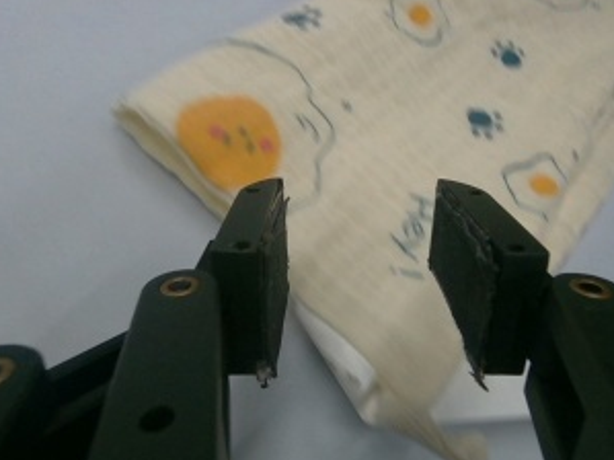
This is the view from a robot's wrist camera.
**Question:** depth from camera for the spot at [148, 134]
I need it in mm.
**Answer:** 163 millimeters

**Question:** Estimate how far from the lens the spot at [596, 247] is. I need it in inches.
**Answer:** 6.8 inches

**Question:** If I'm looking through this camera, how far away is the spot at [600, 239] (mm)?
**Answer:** 175 millimeters

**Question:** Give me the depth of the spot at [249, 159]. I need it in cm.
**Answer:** 16.4 centimeters

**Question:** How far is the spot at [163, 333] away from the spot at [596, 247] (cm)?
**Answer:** 17.6 centimeters

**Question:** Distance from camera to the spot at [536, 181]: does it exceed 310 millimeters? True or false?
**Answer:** false

